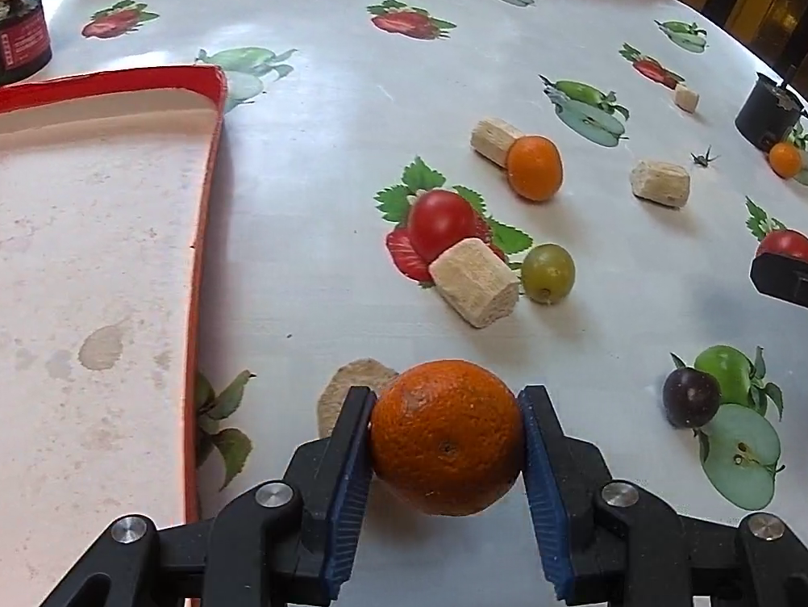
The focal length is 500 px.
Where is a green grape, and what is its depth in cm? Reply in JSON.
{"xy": [549, 272], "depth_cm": 21.8}
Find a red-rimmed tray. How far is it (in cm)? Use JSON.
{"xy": [27, 308], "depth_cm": 16.3}
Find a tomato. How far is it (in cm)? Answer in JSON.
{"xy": [443, 223], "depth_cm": 21.8}
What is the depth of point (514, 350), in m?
0.212
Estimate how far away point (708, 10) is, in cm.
128.2
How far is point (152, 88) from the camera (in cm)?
24.7
